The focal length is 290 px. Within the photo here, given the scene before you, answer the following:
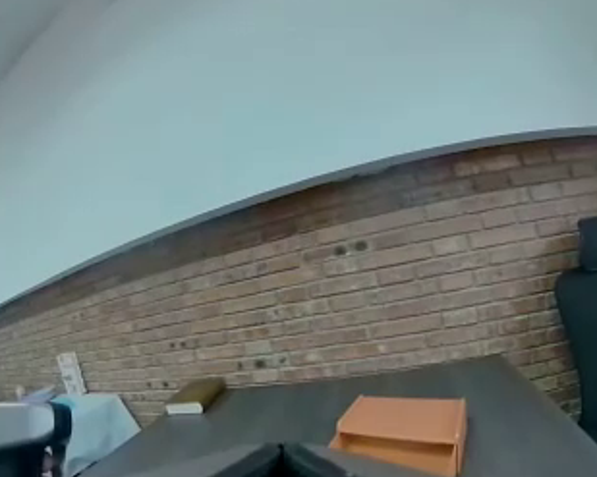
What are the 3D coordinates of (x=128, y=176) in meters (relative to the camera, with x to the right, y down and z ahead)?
(-0.645, -0.261, 1.039)

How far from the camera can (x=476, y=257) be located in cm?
85.2

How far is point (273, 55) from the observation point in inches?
36.04

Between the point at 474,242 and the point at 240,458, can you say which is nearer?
the point at 240,458

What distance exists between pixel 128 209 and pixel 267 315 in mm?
673

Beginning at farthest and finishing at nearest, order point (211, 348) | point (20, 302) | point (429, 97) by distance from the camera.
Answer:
1. point (20, 302)
2. point (211, 348)
3. point (429, 97)

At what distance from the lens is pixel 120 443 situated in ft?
3.461

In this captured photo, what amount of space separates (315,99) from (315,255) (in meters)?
0.492

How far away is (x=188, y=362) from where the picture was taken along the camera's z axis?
3.603ft

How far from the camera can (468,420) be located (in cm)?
51.8

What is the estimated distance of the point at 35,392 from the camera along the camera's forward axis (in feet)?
4.363

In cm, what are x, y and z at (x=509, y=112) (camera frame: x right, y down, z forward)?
(59.3, -38.2, 73.6)

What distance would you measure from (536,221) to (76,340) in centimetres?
214.8

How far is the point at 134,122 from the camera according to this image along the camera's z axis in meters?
1.045

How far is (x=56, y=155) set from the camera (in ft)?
3.850

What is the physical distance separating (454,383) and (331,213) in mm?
649

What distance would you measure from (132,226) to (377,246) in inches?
35.16

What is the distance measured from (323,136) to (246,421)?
875mm

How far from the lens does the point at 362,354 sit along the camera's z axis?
3.023 feet

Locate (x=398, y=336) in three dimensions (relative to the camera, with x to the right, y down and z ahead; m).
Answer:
(0.337, 0.315, 0.895)

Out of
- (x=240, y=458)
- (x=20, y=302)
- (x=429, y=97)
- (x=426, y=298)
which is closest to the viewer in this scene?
(x=240, y=458)

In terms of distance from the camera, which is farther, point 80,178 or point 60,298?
point 60,298
